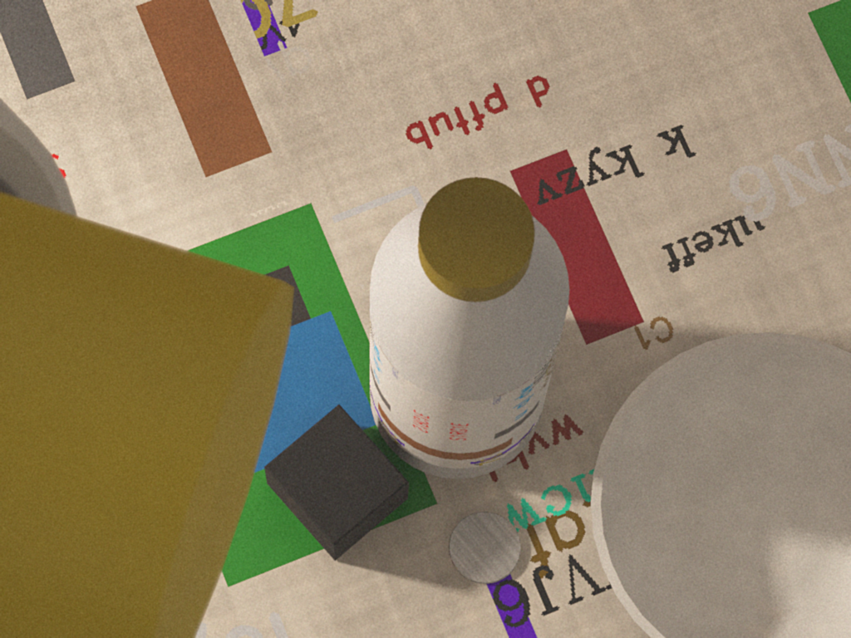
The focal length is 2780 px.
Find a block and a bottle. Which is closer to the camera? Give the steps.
Block: pixel (336, 482), depth ≈ 84.5 cm
Bottle: pixel (464, 329), depth ≈ 73.9 cm
Compare the depths: 73.9 < 84.5
Closer to the camera: bottle
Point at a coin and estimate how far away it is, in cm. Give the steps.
Pixel: (484, 547)
Opposite edges: (449, 547), (520, 547)
Span in the image = 520 − 449 = 71 px
Actual span ≈ 2.2 cm
Distance = focal length × actual span / span in the image = 2780 × 2.2 / 71 = 86.1 cm
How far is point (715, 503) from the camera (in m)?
0.867
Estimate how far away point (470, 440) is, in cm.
82.2
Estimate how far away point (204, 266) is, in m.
0.421
